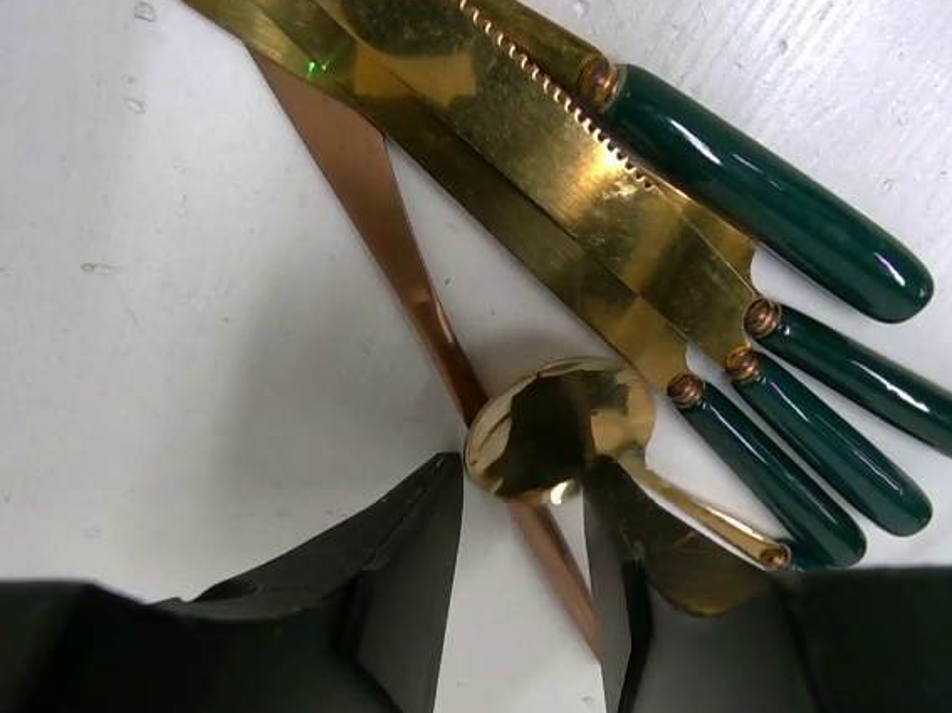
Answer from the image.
<question>how far to the slim copper utensil near 348,148 from the fingertips</question>
<answer>Roughly 7.5 cm.</answer>
<question>Would lining up on the green handle near 774,202 mean heading right?</question>
<answer>Yes.</answer>
<question>sideways offset the small gold spoon near 580,411 vs gripper</question>
<answer>Right: 1.4 cm.</answer>
<question>If I'm looking through this camera, how far away is the small gold spoon near 580,411?</question>
<answer>Roughly 13.5 cm.</answer>
<question>Teleop check — nudging the hand 4 cm forward, would it still be short of the green handle near 774,202?</question>
<answer>No.</answer>
